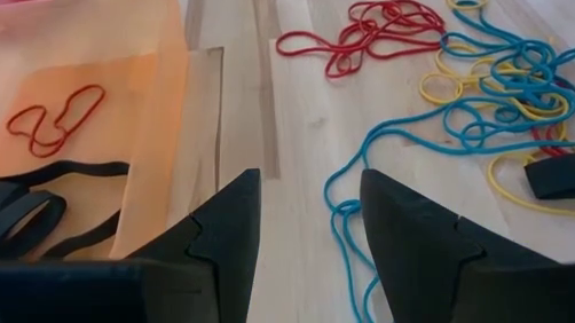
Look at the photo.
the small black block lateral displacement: right: 15.6 cm
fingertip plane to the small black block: 8.9 cm
